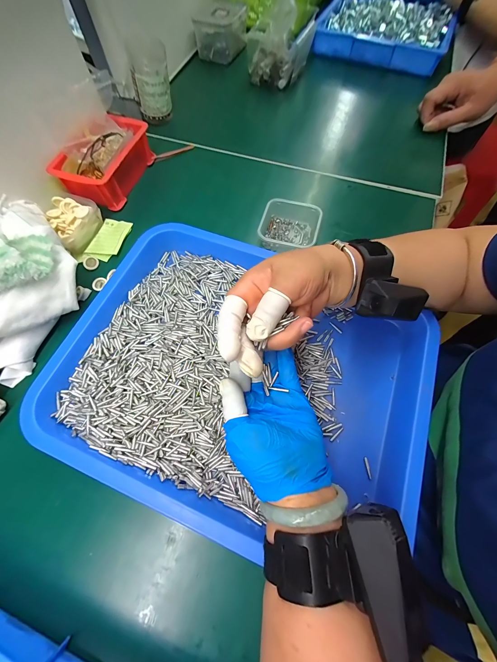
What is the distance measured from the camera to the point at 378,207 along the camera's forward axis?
0.42 m

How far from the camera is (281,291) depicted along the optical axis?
0.625 ft

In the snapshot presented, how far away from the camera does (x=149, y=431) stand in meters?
0.26

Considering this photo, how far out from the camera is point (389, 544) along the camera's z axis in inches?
5.87

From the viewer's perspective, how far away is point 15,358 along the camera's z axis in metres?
0.29

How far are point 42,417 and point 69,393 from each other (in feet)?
0.10

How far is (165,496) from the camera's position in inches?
8.89

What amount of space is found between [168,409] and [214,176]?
366 mm

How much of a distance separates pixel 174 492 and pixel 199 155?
50.9cm

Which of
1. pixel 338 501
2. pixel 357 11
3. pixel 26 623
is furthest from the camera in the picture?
pixel 357 11

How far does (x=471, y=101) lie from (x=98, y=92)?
63.8 cm

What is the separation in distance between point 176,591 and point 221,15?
96.6 cm

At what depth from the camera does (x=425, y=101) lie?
45.8 centimetres

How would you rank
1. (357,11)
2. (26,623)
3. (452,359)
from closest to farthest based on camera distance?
(26,623) → (452,359) → (357,11)

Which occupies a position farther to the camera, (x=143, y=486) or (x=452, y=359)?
(x=452, y=359)

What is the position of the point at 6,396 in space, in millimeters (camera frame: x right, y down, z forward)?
(-277, 75, 294)

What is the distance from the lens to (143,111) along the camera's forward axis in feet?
1.58

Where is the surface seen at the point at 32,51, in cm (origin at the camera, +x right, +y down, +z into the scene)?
(-28.7, -37.1, 34.1)

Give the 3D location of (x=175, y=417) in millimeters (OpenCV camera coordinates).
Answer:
(-78, 91, 273)

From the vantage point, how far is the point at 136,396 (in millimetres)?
278

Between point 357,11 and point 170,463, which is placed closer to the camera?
point 170,463

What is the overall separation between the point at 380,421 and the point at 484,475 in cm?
9.7
